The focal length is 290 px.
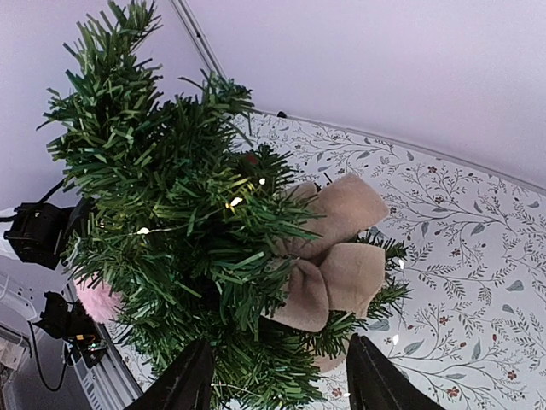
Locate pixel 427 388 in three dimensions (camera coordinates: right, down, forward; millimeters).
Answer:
(206, 247, 297)

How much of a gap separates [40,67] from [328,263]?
0.74 m

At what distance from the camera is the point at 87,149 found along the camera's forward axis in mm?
107

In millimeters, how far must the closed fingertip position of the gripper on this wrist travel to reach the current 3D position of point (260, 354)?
61

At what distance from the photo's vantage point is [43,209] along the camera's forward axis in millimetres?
317

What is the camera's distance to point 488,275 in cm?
35.2

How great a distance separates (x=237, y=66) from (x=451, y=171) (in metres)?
0.62

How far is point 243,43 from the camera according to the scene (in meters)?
0.67

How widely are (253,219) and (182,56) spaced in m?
0.79

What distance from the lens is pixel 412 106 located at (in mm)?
507

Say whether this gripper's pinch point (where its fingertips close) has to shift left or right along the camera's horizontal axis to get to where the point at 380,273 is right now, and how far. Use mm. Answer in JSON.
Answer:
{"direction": "right", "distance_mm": 55}

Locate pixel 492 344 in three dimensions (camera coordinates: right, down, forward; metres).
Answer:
(0.304, 0.196, 0.292)

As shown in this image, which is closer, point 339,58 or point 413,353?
point 413,353

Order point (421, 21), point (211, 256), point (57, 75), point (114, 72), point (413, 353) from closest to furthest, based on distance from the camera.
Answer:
1. point (114, 72)
2. point (211, 256)
3. point (413, 353)
4. point (421, 21)
5. point (57, 75)

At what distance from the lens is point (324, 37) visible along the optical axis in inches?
20.14

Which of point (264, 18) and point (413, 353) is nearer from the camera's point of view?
point (413, 353)

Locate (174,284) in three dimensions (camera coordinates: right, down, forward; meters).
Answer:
(-0.049, 0.040, 0.135)

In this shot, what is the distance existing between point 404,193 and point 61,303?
29.32 inches

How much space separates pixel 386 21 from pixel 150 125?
1.537 feet

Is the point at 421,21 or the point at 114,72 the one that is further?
the point at 421,21

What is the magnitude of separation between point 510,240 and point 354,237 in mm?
391

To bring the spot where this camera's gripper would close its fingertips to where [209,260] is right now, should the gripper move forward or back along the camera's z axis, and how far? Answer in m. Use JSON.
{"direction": "forward", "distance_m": 0.038}

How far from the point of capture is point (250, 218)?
0.13m

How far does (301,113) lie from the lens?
762mm

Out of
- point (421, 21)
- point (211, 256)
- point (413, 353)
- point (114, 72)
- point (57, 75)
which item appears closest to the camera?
point (114, 72)

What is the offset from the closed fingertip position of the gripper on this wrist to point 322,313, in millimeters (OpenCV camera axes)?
(26, 9, 59)

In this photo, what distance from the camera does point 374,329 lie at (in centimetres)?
37.9
